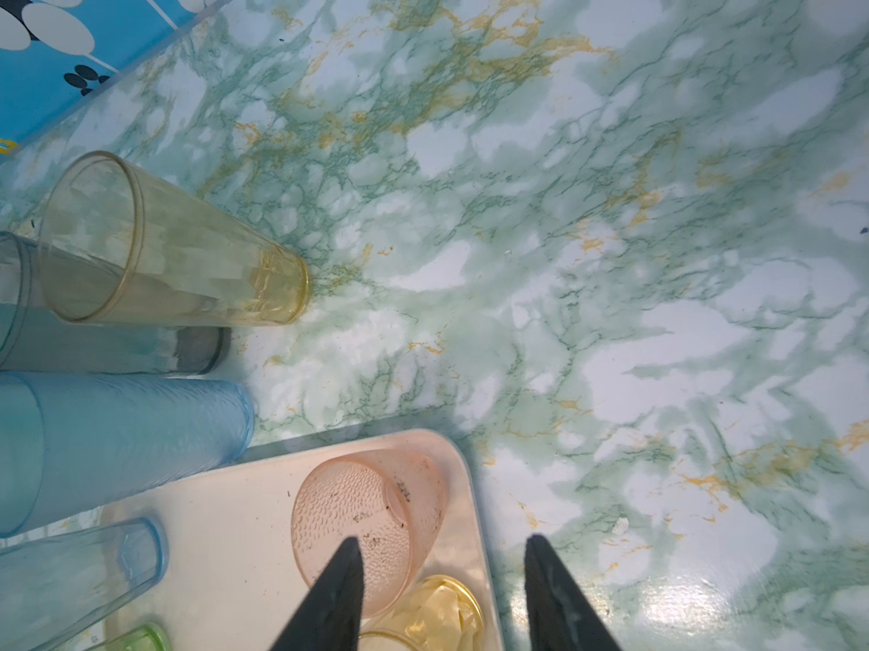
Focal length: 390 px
If the photo is trimmed a little at a time from the top, which of the tall translucent blue plastic tumbler located at (x=74, y=440) or the tall amber faceted tumbler located at (x=143, y=258) gets cut off first?
Answer: The tall amber faceted tumbler
Is the tall amber faceted tumbler located at (x=143, y=258)'s pixel x-coordinate less than half the image width?
Answer: Yes
